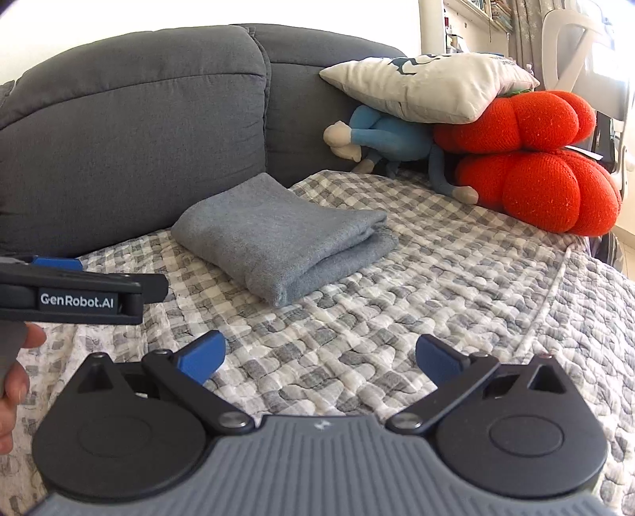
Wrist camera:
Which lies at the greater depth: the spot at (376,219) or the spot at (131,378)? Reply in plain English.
The spot at (376,219).
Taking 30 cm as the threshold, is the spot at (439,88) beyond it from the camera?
yes
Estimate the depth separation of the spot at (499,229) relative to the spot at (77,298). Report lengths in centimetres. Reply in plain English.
The spot at (499,229) is farther by 29.3 cm.
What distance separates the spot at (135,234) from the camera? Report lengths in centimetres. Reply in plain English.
40.4 cm or so.
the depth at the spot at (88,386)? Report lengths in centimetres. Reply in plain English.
It's 6.0 cm away.
